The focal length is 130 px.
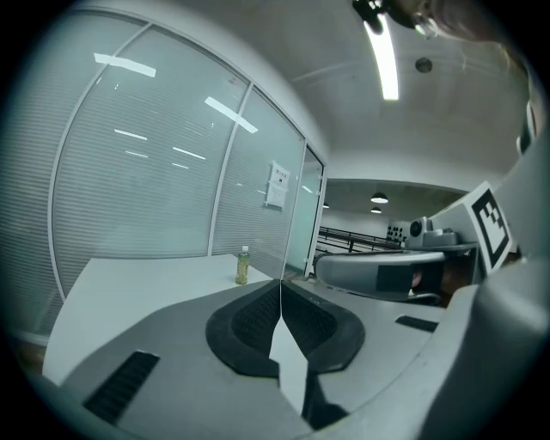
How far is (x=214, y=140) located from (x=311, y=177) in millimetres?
1755

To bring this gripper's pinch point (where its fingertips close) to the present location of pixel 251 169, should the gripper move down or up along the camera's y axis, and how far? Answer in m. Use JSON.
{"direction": "up", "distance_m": 0.509}

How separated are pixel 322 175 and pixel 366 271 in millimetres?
2772

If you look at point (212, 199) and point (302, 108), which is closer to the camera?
point (212, 199)

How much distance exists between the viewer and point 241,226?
1.16 m

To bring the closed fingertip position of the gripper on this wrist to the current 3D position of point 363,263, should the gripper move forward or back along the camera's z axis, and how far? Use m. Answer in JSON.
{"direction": "back", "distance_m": 0.025}

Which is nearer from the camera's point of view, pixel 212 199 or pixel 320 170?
pixel 212 199

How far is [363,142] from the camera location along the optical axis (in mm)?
2098

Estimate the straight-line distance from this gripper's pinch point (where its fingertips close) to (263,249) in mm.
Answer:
1353

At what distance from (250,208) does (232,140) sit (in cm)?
61.5

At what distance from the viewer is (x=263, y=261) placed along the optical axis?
4.760 feet

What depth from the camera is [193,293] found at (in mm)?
466

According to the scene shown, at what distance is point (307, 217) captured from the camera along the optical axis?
7.429 feet

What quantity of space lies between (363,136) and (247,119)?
2.44 meters

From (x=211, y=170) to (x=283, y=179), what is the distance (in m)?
0.86

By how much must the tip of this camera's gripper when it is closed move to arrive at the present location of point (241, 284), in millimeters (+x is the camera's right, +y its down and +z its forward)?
(-203, 295, 527)

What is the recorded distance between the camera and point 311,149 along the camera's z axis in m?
1.95

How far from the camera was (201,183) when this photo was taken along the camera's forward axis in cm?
81.5

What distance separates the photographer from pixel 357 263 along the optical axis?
0.286 feet

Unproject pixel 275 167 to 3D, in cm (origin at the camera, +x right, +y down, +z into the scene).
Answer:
(-2.3, -57.7, 138.1)

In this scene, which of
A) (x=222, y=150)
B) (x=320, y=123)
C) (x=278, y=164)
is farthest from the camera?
(x=320, y=123)

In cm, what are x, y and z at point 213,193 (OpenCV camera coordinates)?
(-47.6, -18.8, 89.9)

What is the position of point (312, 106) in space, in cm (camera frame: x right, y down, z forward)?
(61.3, -197.7, 182.3)

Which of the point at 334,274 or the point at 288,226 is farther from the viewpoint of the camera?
the point at 288,226

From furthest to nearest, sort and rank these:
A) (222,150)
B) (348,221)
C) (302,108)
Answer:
(348,221)
(302,108)
(222,150)

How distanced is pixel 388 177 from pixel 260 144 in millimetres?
2162

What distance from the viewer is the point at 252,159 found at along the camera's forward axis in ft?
3.69
